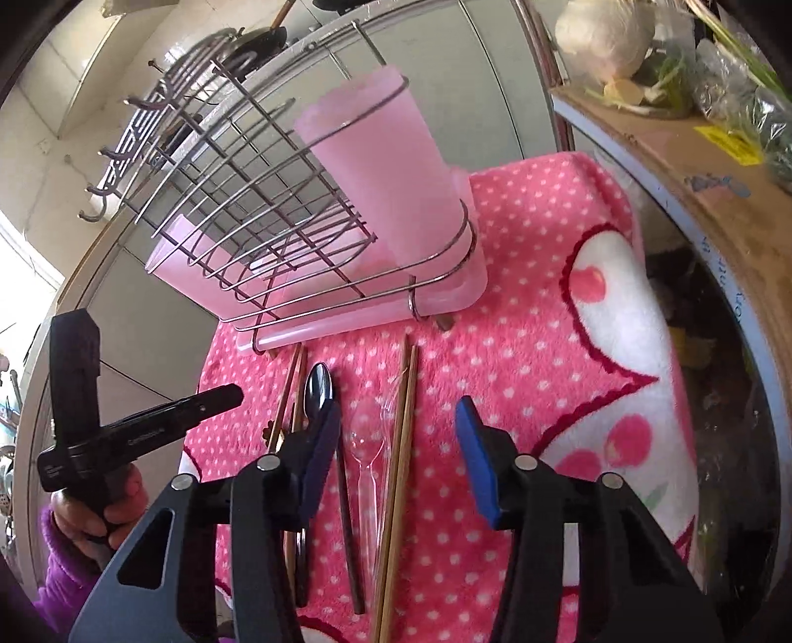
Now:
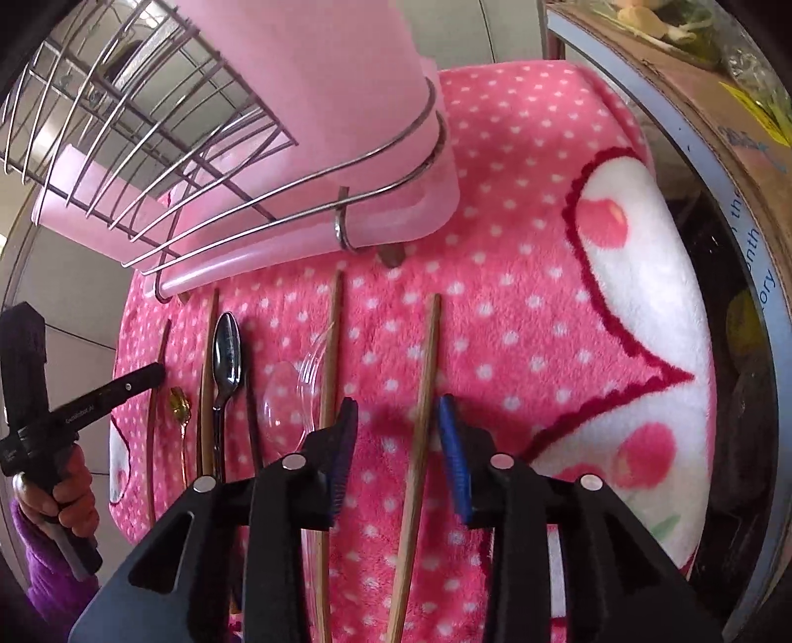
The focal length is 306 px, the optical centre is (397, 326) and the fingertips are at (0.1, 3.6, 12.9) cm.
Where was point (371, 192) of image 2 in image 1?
[431, 280]
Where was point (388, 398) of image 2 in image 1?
[445, 416]
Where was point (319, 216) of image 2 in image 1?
[394, 296]
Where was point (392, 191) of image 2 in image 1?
[445, 279]
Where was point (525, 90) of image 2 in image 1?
[533, 187]
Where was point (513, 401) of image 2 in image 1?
[528, 410]
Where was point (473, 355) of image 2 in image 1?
[501, 382]
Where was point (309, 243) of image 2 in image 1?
[385, 314]
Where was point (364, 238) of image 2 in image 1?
[426, 310]
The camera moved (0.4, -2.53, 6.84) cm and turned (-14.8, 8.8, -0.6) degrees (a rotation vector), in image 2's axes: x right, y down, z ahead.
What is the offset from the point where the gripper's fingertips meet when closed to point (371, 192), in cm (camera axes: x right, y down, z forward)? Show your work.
Match in image 1: (431, 280)
Lens distortion: too large to triangulate
Depth by eye ≈ 11.7 cm
Right of the camera ≈ -1.1 cm
Down from the camera ≈ -5.5 cm
From the fingertips = (right, down, depth) − fingertips = (-1.1, -5.5, 11.7) − (0.1, 3.6, 12.9) = (-1.2, -9.1, -1.2) cm
Would the fingertips close on that exact spot? no
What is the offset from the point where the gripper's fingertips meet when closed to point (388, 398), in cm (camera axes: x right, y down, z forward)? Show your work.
Match in image 1: (445, 416)
Lens distortion: small
Corrected for the turn = (445, 416) rotated by (14.8, -8.8, 0.6) degrees = (396, 334)
Disparity in y = 334 − 398 = -64 px
Pixels from centre = 334 − 326 = 8 px
Depth = (focal length × move down − pixels from centre × move ahead) / disparity = (306 × (-2.53) − 8 × 6.84) / (-64) = (-774.18 − 54.72) / (-64) = -828.9 / (-64) = 13.0 cm
Right of the camera = (x − centre x) × depth / focal length = (388 − 397) × 13.0 / 306 = -0.4 cm
Down from the camera = (y − centre y) × depth / focal length = (398 − 326) × 13.0 / 306 = 3.1 cm
From the fingertips = (right, down, depth) − fingertips = (-0.4, 3.1, 13.0) − (0.1, 3.6, 12.9) = (-0.5, -0.5, 0.1) cm
Would the fingertips close on that exact spot? yes
